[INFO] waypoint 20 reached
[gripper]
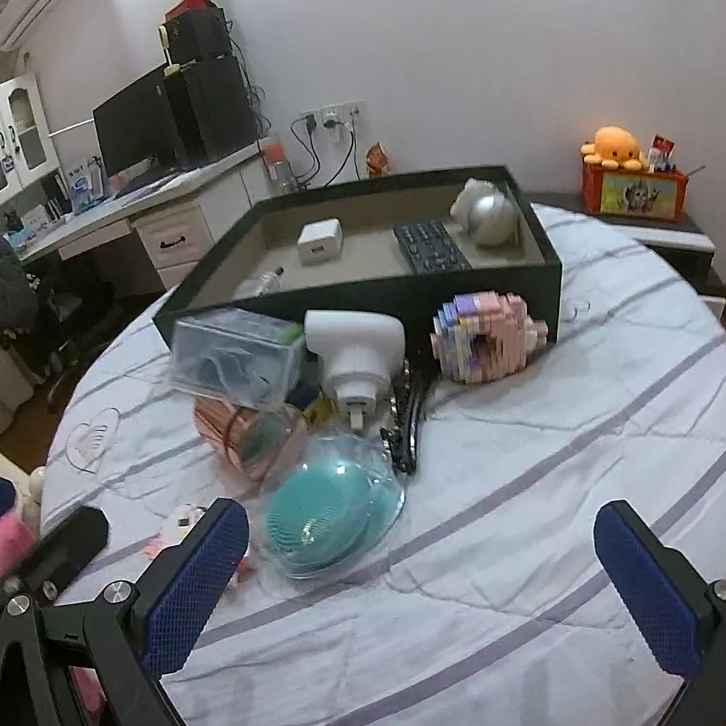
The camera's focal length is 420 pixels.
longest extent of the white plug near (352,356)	6.5 centimeters
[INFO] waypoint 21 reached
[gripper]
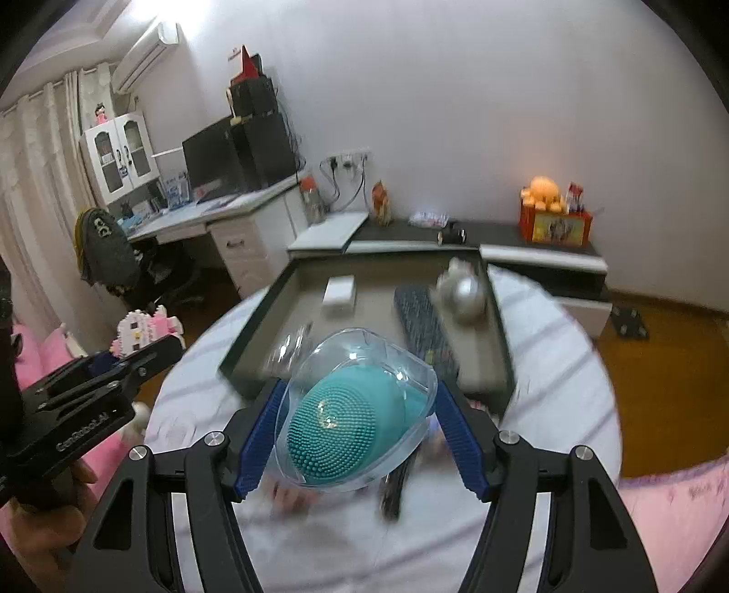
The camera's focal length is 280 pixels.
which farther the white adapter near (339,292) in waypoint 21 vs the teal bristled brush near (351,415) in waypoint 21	The white adapter
